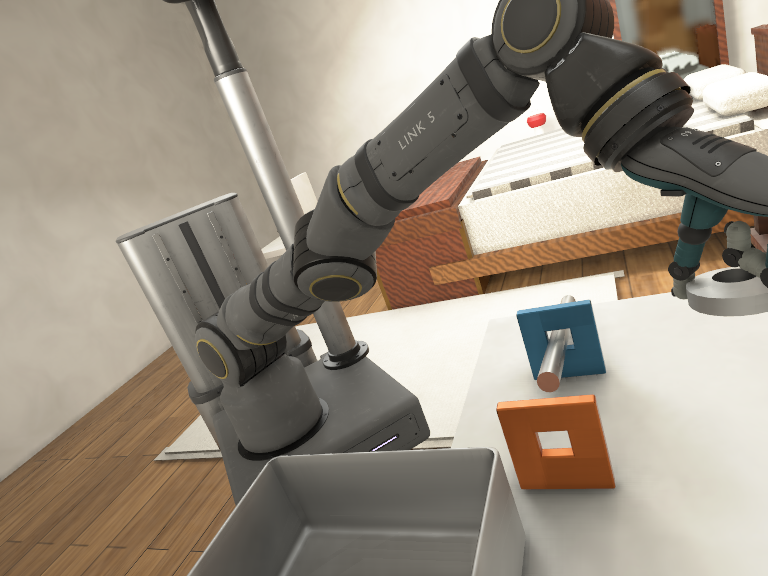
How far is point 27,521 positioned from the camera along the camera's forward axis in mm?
2594

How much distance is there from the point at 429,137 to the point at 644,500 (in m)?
0.34

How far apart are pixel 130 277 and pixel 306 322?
60.58 inches

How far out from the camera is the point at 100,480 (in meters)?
2.73

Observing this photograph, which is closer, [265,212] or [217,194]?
[217,194]

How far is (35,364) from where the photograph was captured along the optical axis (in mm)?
3411

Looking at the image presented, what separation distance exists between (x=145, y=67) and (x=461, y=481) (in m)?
5.29

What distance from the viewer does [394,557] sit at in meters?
0.44

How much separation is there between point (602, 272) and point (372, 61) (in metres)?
3.28

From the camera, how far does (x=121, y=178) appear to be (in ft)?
14.00

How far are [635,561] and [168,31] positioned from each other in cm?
585.5

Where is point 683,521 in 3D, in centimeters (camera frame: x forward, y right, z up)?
(39.0, 22.5, -17.5)

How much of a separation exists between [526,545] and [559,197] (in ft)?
8.85

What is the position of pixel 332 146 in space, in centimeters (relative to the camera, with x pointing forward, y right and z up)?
(558.4, -55.4, 152.2)

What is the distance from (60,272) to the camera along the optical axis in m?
3.67

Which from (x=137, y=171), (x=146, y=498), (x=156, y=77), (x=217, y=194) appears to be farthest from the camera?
(x=217, y=194)

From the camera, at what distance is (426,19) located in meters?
4.76

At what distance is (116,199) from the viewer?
4189 millimetres

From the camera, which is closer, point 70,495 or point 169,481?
point 169,481

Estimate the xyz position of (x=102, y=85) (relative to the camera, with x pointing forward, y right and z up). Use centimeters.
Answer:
(425.7, -230.8, 166.0)

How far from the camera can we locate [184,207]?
15.874 feet

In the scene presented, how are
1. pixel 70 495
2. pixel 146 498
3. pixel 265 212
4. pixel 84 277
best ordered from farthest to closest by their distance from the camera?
1. pixel 265 212
2. pixel 84 277
3. pixel 70 495
4. pixel 146 498

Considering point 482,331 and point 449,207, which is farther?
point 449,207
